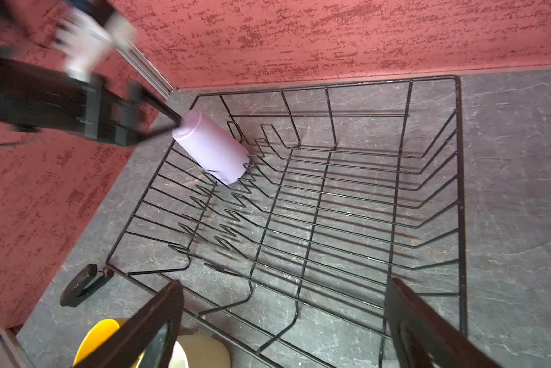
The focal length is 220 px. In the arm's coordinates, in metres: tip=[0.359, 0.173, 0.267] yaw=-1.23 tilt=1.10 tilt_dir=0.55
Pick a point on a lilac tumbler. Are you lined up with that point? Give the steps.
Lilac tumbler: at (210, 145)
Where the gripper would land, going straight down: (352, 317)
Gap right in the image ≈ -0.179 m
Gap up in the image ≈ 0.225 m
Image right, in the arm's axes = (cos(yaw), sin(yaw)) = (cos(-1.23), sin(-1.23)) = (0.334, -0.942)
Image up, in the arm's axes = (-sin(yaw), cos(yaw)) = (0.942, 0.334)
Move = gap right × image right + gap up × image up = -0.179 × (0.334, -0.942) + 0.225 × (0.942, 0.334) = (0.152, 0.244) m
Target = tip + move = (0.359, 0.173) + (0.152, 0.244) = (0.511, 0.417) m
Length of the move = √(0.152² + 0.244²) = 0.287 m
Lined up (within 0.02 m)? 0.287 ≥ 0.02, so no
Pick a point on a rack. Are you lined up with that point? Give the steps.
Rack: at (283, 248)
Where the gripper would land, going straight down: (352, 317)
Gap right in the image ≈ -0.096 m
Gap up in the image ≈ 0.090 m
Image right, in the arm's axes = (cos(yaw), sin(yaw)) = (cos(-1.23), sin(-1.23)) = (0.334, -0.942)
Image up, in the arm's axes = (-sin(yaw), cos(yaw)) = (0.942, 0.334)
Move = gap right × image right + gap up × image up = -0.096 × (0.334, -0.942) + 0.090 × (0.942, 0.334) = (0.053, 0.120) m
Target = tip + move = (0.359, 0.173) + (0.053, 0.120) = (0.412, 0.293) m
Length of the move = √(0.053² + 0.120²) = 0.131 m
Lined up (within 0.02 m)? 0.131 ≥ 0.02, so no
